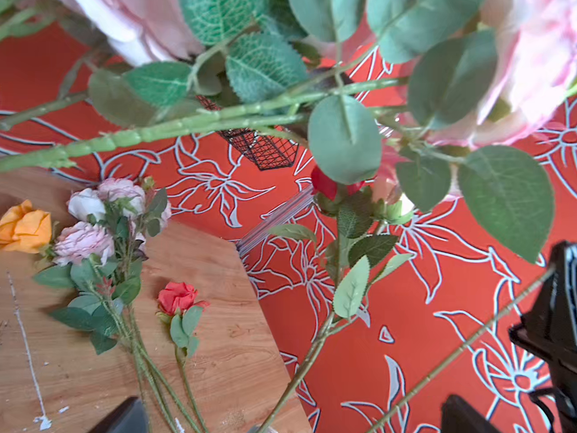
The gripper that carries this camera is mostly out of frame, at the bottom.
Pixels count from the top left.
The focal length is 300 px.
Query: Along the tool's pointing axis, how far past the tip is the orange bloom at x=21, y=231?
Result: 269mm
Query: Side of the pink flower at x=84, y=241 with respect to the end effector: left or right?
Result: left
Query: The orange bloom at x=21, y=231, left or right of the fingertips, and how much?
Result: 321mm left
